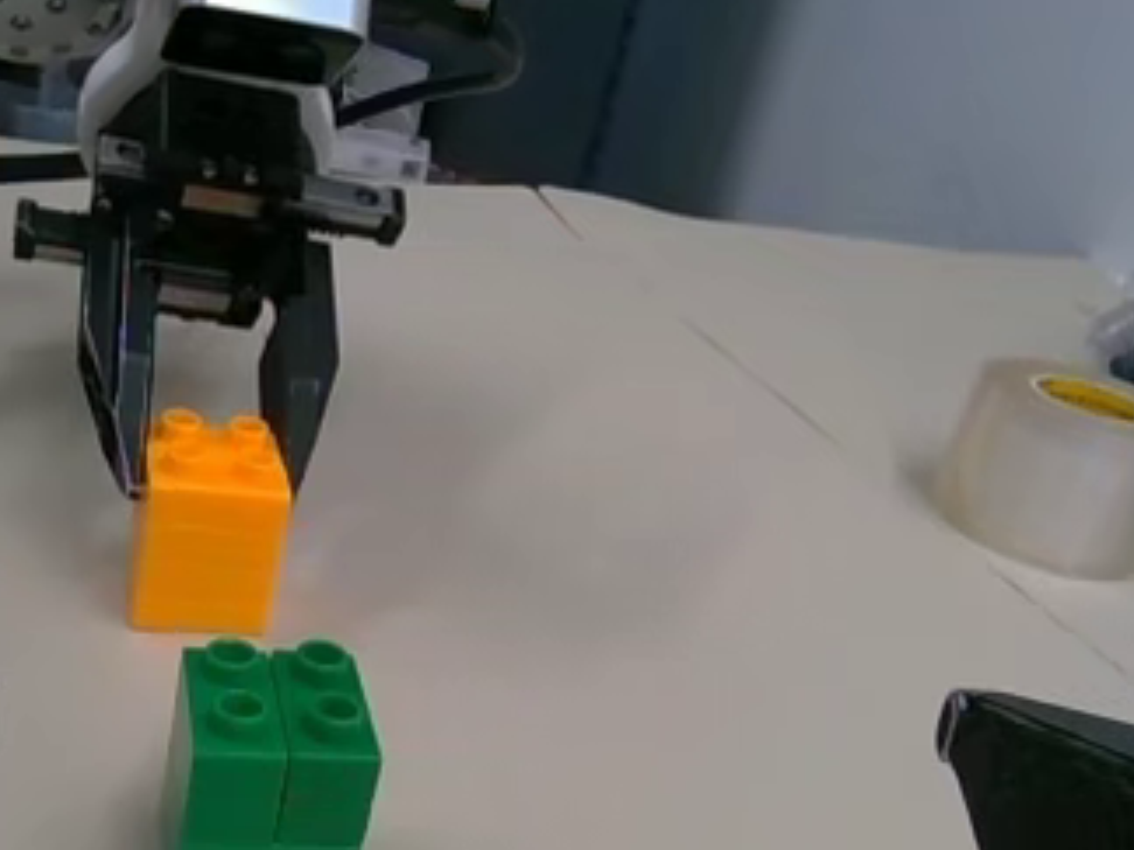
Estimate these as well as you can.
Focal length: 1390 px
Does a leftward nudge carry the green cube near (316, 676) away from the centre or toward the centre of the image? away from the centre
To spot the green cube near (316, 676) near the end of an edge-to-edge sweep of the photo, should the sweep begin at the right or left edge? right
